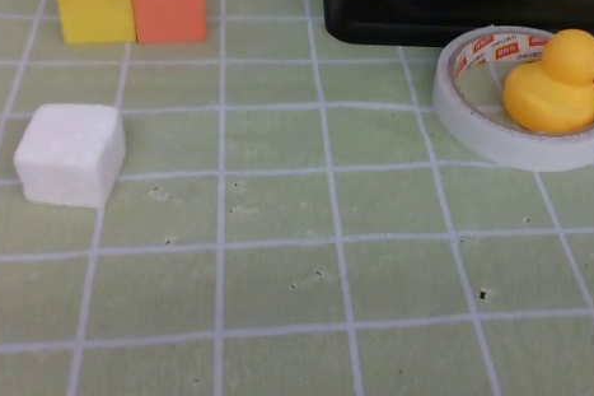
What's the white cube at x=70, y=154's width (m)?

About 0.045 m.

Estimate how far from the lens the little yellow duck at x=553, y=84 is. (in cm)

About 38.5 cm.

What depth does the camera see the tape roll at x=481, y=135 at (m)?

About 0.373 m.

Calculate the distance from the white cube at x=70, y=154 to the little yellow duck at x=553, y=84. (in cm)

About 22.8 cm.

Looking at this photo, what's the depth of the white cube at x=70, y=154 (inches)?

About 12.6 in.

